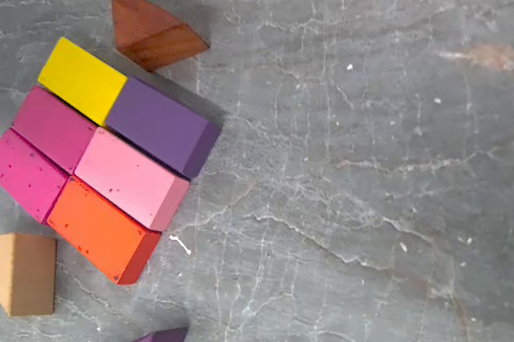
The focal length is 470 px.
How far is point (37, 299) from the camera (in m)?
0.258
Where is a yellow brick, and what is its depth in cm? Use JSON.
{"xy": [80, 78], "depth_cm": 27.5}
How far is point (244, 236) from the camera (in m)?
0.239
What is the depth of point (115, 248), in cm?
24.5
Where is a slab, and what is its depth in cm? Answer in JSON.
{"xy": [117, 168], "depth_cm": 25.4}
